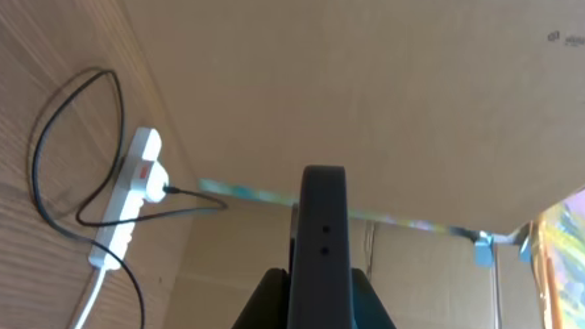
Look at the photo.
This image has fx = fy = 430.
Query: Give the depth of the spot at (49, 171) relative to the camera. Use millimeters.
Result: 443 millimeters
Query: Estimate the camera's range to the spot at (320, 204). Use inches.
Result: 3.6 inches
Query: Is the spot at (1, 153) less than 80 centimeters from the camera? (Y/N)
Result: Y
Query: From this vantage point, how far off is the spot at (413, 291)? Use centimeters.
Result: 101.4 centimeters
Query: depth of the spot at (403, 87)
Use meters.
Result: 0.585 meters
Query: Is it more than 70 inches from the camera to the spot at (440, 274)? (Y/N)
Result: N
